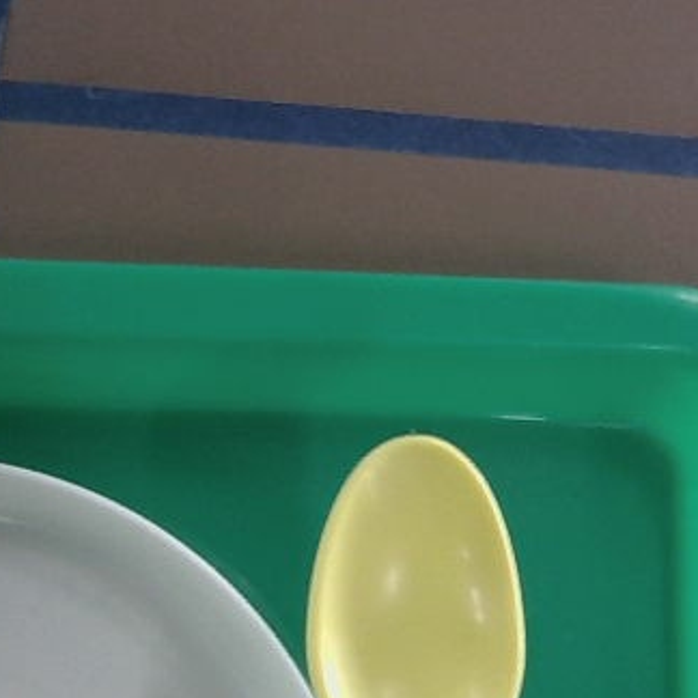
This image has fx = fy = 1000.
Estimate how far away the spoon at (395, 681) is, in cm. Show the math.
Real span ≈ 3.2 cm
Endpoints: (311, 681), (522, 681)
Span in the image = 522 - 311 = 211 px
Distance from the camera = focal length × real span / span in the image = 1000 × 3.2 / 211 = 15.2 cm
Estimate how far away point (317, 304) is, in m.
0.196
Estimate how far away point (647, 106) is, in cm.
24.2
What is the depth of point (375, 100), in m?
0.239
